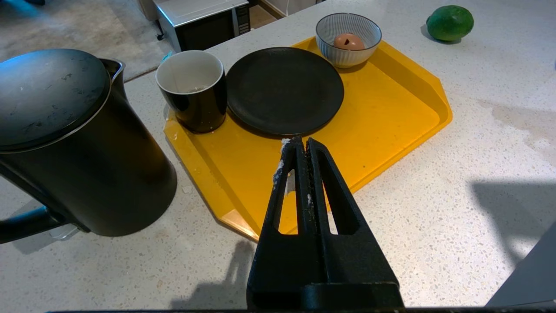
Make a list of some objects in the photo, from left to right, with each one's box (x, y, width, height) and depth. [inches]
1. black kettle: [0, 49, 177, 194], 9.0 in
2. microwave oven: [154, 0, 96, 52], 64.4 in
3. black mug: [155, 50, 72, 83], 17.0 in
4. yellow tray: [165, 41, 287, 199], 19.3 in
5. black plate: [226, 47, 118, 89], 19.2 in
6. white ribbed bowl: [316, 13, 66, 55], 21.1 in
7. brown egg: [334, 33, 31, 17], 20.1 in
8. green avocado: [426, 5, 48, 36], 22.0 in

